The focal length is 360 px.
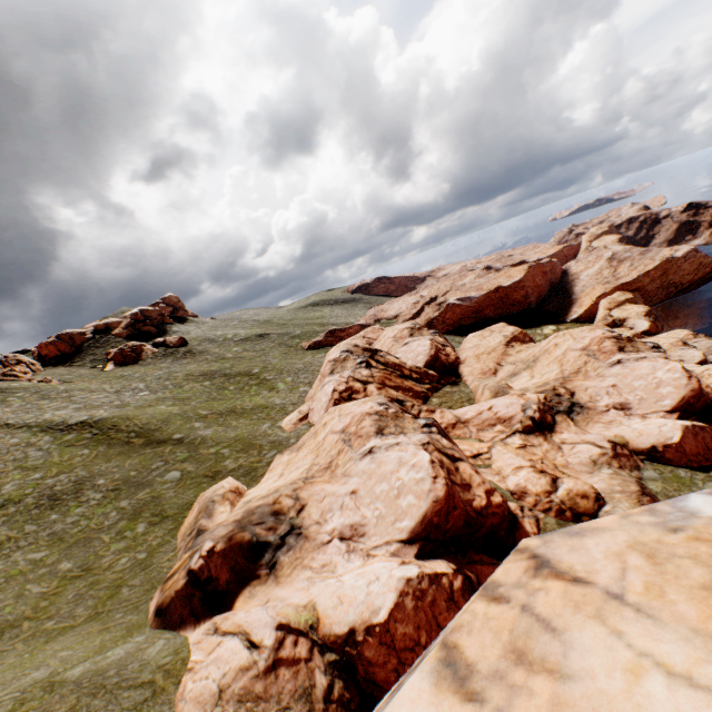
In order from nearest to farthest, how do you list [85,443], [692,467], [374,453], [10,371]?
[374,453]
[692,467]
[85,443]
[10,371]

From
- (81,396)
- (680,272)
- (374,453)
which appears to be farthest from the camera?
(680,272)

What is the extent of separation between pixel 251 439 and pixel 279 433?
2.80 meters

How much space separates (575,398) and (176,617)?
34698mm

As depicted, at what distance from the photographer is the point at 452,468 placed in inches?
860

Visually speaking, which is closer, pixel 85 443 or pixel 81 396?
pixel 85 443

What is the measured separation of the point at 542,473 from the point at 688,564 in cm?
2543

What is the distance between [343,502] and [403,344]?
3430 cm

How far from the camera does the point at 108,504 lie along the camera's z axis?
26125 millimetres

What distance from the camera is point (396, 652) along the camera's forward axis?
43.3 feet

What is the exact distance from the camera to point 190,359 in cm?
6256

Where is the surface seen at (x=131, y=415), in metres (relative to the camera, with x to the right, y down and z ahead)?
(-23.97, 6.36, 38.06)

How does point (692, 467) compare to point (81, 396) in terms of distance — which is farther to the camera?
point (81, 396)

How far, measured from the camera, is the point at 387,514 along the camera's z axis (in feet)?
62.1

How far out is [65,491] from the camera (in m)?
27.3

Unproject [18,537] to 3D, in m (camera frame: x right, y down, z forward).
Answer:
(-21.65, 11.66, 22.83)

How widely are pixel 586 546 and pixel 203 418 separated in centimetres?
4060

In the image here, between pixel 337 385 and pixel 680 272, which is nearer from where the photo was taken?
pixel 337 385

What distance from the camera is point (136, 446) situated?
33281 millimetres

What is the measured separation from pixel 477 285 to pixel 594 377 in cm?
4672

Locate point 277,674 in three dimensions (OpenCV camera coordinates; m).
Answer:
(-2.84, 11.53, 12.88)

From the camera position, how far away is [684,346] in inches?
1661

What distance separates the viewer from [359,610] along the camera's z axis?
1442cm
